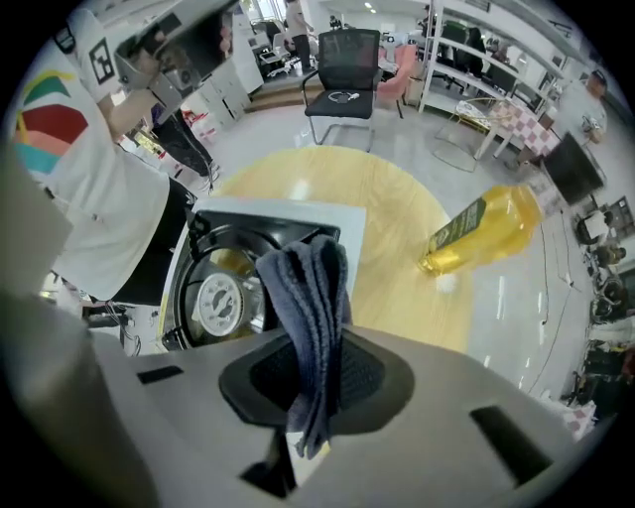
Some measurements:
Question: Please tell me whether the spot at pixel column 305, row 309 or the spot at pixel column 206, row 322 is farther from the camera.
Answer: spot at pixel column 206, row 322

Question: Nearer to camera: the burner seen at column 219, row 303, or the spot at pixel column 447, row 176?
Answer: burner seen at column 219, row 303

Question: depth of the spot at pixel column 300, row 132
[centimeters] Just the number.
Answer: 143.4

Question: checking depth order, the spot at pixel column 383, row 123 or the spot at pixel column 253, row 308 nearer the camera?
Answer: spot at pixel column 253, row 308

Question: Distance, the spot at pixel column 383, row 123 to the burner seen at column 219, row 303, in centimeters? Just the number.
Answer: 204.0

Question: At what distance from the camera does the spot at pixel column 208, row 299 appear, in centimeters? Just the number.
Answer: 14.8

